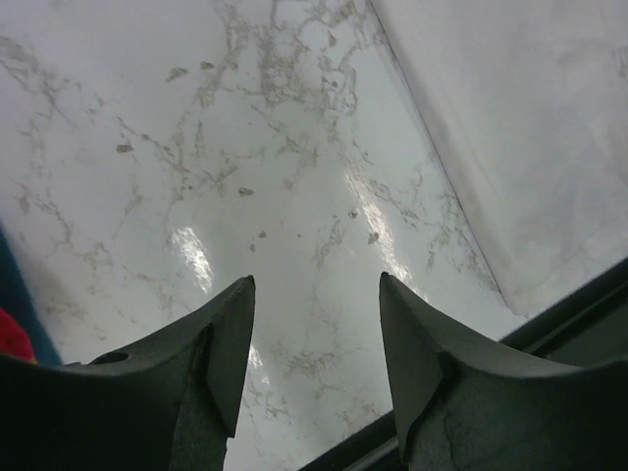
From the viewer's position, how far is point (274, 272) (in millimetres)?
290

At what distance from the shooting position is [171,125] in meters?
0.26

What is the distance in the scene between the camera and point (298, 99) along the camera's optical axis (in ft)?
0.92

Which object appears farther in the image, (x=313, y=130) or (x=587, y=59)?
(x=587, y=59)

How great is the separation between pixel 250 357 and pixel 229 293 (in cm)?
18.8

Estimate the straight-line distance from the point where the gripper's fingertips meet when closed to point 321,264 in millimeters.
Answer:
148

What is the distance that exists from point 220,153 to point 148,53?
79mm

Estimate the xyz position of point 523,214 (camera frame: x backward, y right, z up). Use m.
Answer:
(-0.326, 0.173, 0.019)

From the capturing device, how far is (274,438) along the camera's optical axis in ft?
1.00

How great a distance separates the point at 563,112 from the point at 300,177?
0.23 metres

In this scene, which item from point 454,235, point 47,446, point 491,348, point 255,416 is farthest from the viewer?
point 454,235

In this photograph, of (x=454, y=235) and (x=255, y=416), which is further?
(x=454, y=235)

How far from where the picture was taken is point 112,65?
25.1 cm

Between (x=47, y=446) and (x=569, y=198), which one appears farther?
(x=569, y=198)

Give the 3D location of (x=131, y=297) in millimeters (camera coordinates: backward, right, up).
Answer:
(-270, -132, -43)

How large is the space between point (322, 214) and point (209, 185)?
85 mm

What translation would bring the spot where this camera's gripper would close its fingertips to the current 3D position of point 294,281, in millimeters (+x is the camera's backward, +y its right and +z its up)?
(-145, -17, -15)

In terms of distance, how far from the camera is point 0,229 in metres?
0.25

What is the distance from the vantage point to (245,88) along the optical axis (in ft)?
0.89

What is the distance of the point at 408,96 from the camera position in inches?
11.71

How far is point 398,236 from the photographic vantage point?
1.012 ft

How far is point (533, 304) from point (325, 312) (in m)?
0.18

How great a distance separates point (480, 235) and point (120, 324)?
288 millimetres

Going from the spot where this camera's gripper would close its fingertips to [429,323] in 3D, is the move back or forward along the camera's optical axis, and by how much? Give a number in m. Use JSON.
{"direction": "back", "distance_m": 0.052}

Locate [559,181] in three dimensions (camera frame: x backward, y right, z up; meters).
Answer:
(-0.332, 0.209, 0.048)

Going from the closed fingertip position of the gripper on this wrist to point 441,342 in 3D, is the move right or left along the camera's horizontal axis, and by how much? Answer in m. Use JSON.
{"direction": "right", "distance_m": 0.028}

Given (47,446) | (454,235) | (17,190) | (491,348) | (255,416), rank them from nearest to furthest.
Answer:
1. (47,446)
2. (491,348)
3. (17,190)
4. (255,416)
5. (454,235)
